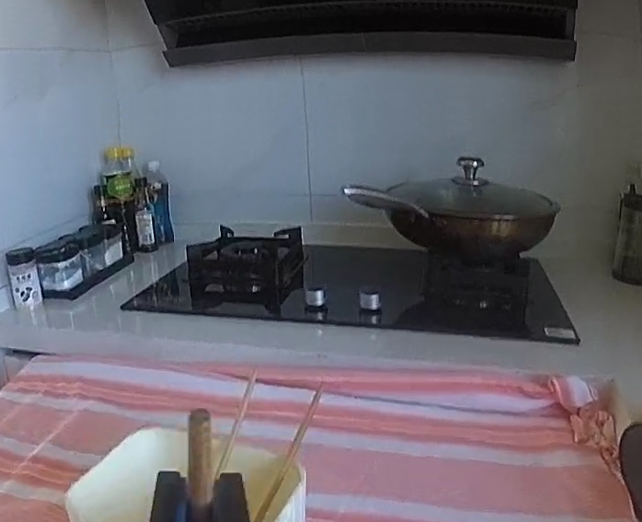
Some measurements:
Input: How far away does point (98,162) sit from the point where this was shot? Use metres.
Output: roughly 1.254 m
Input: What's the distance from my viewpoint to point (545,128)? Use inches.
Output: roughly 45.2 in
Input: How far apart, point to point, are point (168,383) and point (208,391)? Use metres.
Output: roughly 0.062 m
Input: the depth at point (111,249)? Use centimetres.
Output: roughly 113.8 cm
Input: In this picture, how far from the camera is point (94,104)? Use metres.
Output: roughly 1.223 m
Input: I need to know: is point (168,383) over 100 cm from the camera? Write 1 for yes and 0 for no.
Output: 0
